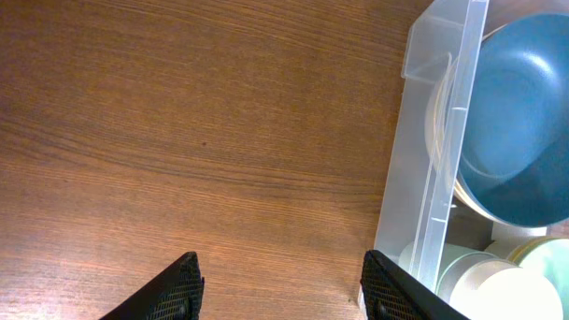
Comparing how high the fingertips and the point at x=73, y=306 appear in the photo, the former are higher.
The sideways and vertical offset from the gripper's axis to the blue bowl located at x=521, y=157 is 274 mm to the right and 78 mm down.
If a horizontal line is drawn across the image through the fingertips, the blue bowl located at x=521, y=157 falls above it.
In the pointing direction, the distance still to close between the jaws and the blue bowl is 243 mm.
